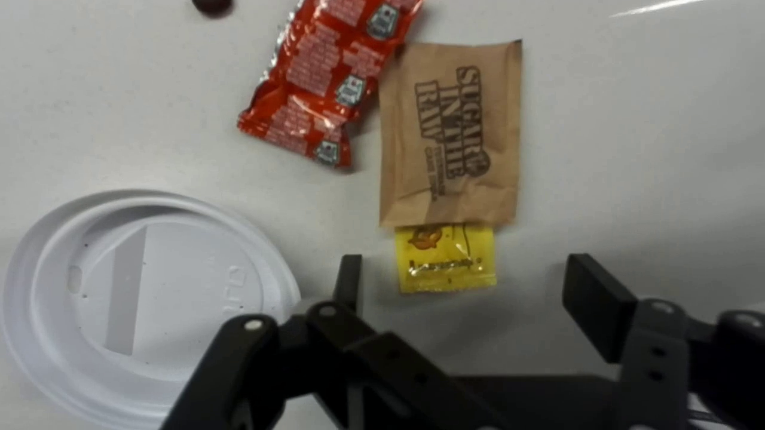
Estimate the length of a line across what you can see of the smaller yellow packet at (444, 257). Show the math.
Real size ~ 3.6 cm
Endpoints: (397, 261), (493, 254)
Apparent size = sqrt((493 - 397)**2 + (261 - 254)**2) = 96 px
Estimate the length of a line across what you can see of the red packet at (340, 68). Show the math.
Real size ~ 3.4 cm
Endpoints: (277, 41), (377, 85)
Apparent size = sqrt((377 - 277)**2 + (85 - 41)**2) = 109 px
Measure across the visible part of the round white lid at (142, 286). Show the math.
Real size ~ 8.7 cm
Endpoints: (31, 380), (230, 213)
Apparent size = sqrt((230 - 31)**2 + (380 - 213)**2) = 260 px
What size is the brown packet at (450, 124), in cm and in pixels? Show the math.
Real size ~ 5.8 cm
Endpoints: (450, 45), (451, 222)
Apparent size = sqrt((451 - 450)**2 + (222 - 45)**2) = 177 px
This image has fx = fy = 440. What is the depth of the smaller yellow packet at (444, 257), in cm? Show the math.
Distance = focal length * real size / apparent size = 440 * 3.6 / 96 = 16.5 cm
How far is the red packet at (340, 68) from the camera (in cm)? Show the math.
Distance = focal length * real size / apparent size = 440 * 3.4 / 109 = 13.7 cm
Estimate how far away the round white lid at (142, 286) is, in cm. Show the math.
Distance = focal length * real size / apparent size = 440 * 8.7 / 260 = 14.7 cm
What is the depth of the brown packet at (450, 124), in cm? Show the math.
Distance = focal length * real size / apparent size = 440 * 5.8 / 177 = 14.4 cm
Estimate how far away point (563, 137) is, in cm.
16.3
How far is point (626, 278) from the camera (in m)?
0.19
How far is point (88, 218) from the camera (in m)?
0.14
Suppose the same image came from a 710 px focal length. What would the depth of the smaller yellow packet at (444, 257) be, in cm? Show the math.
Distance = focal length * real size / apparent size = 710 * 3.6 / 96 = 26.6 cm
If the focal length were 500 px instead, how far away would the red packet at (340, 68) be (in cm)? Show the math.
Distance = focal length * real size / apparent size = 500 * 3.4 / 109 = 15.6 cm
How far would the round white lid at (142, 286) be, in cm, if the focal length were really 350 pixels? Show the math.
Distance = focal length * real size / apparent size = 350 * 8.7 / 260 = 11.7 cm
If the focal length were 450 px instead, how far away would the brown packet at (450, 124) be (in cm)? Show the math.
Distance = focal length * real size / apparent size = 450 * 5.8 / 177 = 14.7 cm
